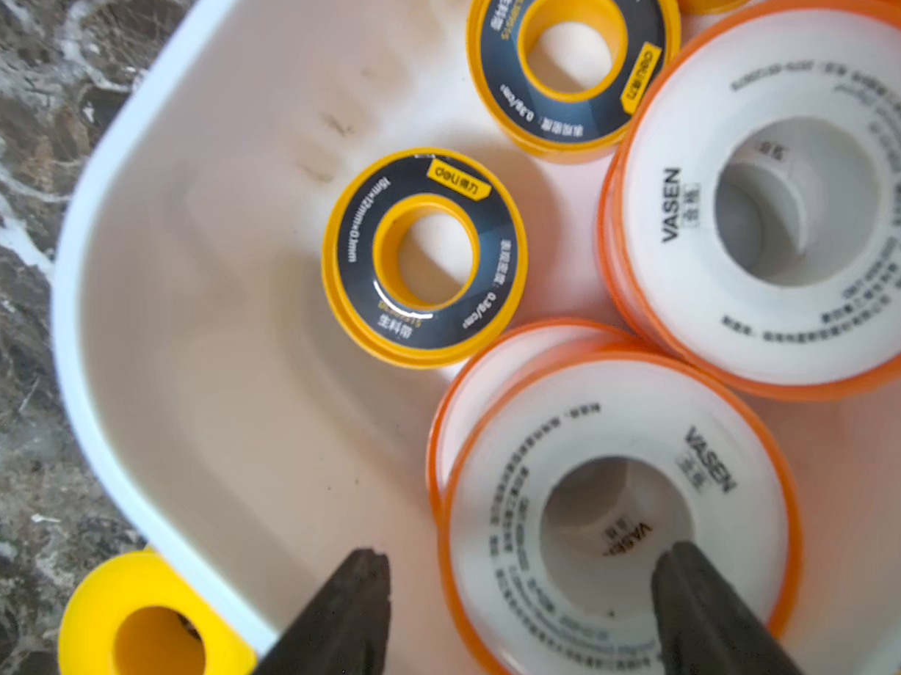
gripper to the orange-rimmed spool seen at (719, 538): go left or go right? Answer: right
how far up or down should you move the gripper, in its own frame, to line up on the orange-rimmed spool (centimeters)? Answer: up by 0.2
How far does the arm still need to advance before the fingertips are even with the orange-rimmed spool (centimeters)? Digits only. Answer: 0.6
